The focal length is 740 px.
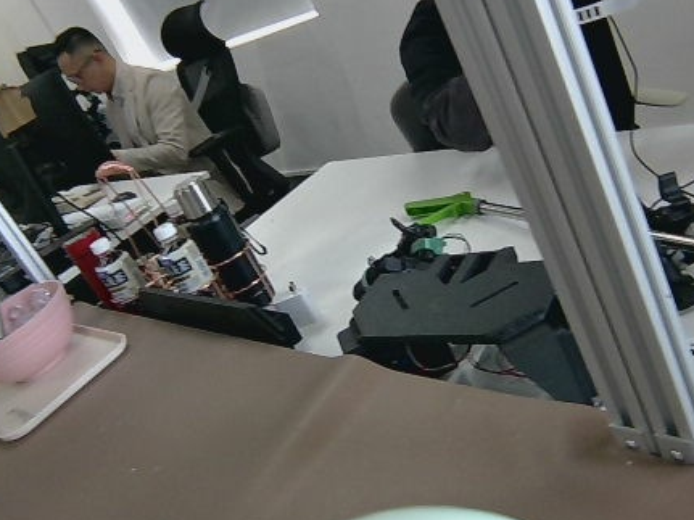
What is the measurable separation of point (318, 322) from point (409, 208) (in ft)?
0.918

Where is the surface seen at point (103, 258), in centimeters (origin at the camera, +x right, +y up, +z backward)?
(-41.3, 0.3, -127.7)

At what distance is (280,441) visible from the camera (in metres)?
0.749

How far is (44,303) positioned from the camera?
1248 mm

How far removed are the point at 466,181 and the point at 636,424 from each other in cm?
86.3

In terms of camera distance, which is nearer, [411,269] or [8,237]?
[411,269]

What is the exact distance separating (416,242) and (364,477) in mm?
422

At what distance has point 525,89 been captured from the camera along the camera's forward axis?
40.5cm

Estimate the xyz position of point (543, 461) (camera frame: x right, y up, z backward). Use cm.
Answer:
(15.0, -15.4, -56.9)

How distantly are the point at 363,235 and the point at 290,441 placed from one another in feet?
2.128

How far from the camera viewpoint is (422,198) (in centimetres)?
136.3

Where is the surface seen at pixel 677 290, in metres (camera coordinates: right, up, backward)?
(0.354, -0.033, -0.790)

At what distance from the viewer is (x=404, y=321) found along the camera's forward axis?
79.2cm

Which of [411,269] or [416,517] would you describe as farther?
[411,269]

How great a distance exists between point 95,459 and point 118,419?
0.231 ft

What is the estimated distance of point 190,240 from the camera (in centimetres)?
119.0

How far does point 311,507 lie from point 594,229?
14.23 inches

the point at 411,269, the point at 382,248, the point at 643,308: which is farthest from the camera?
the point at 382,248

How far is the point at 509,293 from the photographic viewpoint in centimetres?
74.5

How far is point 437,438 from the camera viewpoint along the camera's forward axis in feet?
2.116

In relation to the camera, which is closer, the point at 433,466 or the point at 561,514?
the point at 561,514

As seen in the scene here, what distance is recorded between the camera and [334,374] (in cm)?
79.8

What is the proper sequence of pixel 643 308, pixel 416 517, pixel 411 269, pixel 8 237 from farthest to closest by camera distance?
pixel 8 237
pixel 411 269
pixel 643 308
pixel 416 517
